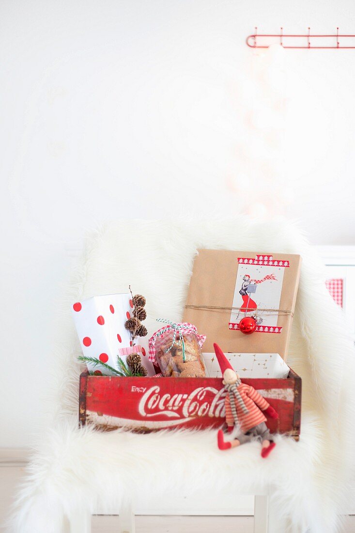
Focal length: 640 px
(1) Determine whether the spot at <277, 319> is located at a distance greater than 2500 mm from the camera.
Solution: No
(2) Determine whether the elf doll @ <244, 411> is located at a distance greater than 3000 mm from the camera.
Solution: No
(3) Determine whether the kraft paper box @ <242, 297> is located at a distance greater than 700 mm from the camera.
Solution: Yes
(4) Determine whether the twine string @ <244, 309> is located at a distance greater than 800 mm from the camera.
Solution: Yes
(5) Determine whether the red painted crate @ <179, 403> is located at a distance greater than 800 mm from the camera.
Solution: Yes
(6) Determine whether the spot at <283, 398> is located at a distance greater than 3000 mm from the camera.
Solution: No
